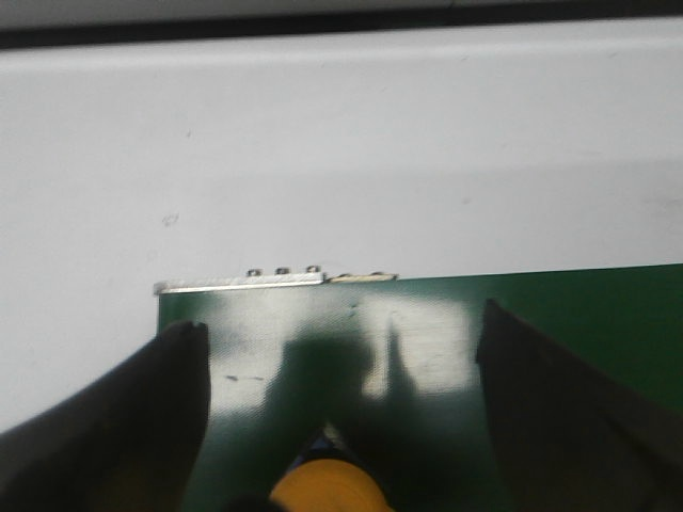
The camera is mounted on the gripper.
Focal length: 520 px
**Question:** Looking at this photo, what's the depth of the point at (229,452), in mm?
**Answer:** 223mm

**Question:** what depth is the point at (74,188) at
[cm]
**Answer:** 32.1cm

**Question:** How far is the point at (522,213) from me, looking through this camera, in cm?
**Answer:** 31.2cm

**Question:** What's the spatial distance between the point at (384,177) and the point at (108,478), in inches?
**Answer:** 10.3in

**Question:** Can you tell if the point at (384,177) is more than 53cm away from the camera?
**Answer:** no

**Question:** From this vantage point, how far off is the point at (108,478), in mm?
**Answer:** 76mm

